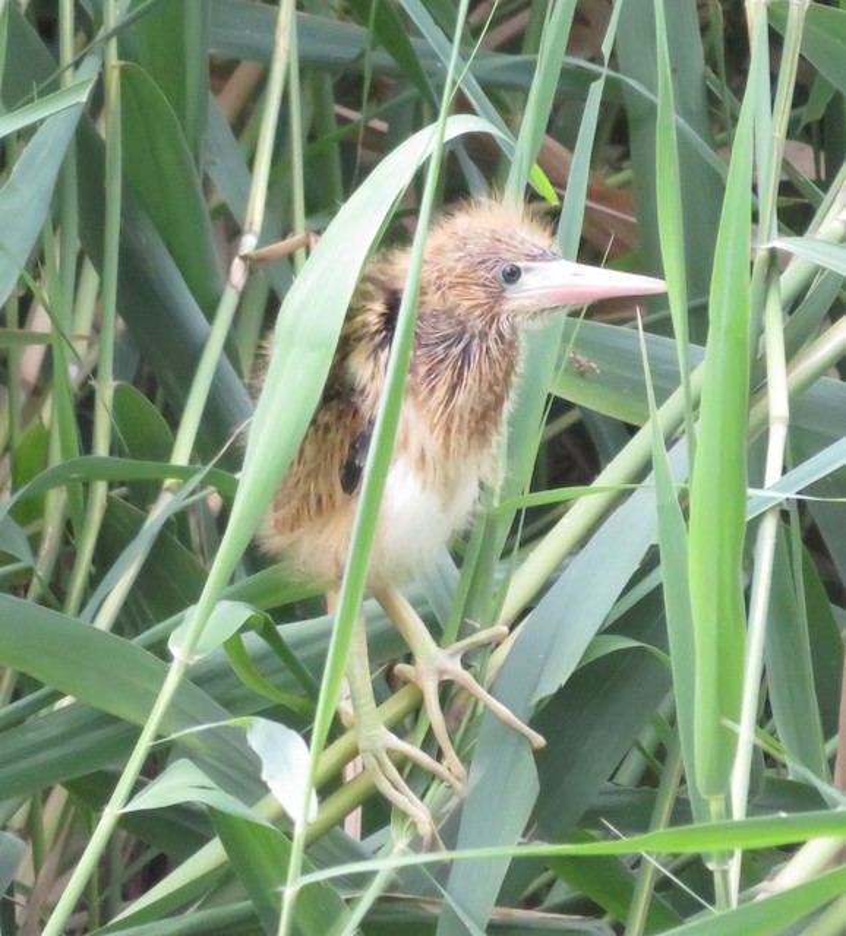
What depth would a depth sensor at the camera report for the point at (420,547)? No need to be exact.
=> Maybe 583 millimetres.
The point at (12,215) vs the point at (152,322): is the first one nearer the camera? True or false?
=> true
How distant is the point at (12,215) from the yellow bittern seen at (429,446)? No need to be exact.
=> They're about 135 millimetres apart.
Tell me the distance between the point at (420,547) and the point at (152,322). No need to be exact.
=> The distance is about 111 millimetres.
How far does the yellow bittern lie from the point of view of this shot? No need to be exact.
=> 597 millimetres from the camera.
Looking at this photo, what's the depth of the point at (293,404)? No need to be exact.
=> About 438 millimetres.
